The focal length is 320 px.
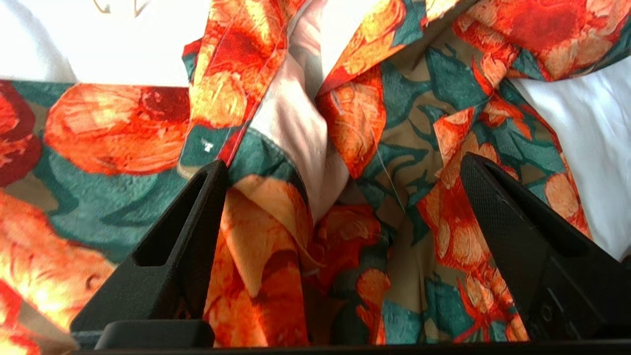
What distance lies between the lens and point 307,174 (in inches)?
5.80

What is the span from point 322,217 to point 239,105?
7.8 centimetres

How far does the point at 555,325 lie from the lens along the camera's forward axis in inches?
2.99

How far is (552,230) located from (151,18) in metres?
0.211

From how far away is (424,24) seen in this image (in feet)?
0.442

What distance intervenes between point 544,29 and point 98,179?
0.245 meters

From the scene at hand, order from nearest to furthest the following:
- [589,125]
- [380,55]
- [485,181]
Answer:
[485,181] → [380,55] → [589,125]

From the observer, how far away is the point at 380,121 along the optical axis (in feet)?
0.612

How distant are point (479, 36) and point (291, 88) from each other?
133 mm

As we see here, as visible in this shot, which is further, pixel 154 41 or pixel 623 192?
pixel 623 192

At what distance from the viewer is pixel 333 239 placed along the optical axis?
0.180 metres

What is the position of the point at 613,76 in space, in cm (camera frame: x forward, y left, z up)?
(31.5, -29.8, 10.4)

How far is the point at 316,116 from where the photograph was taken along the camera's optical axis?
0.499ft

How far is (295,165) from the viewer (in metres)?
0.140

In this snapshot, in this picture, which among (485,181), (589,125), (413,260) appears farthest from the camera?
(589,125)

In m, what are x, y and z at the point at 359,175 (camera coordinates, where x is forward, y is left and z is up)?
(0.185, -0.026, 0.004)

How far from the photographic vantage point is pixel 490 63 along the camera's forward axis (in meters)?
0.209

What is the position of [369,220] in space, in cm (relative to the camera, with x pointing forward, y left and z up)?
(18.6, -3.2, -2.3)

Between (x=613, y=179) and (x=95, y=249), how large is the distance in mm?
405

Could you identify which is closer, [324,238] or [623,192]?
[324,238]

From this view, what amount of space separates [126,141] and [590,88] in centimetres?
39.1

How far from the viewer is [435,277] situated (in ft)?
0.725
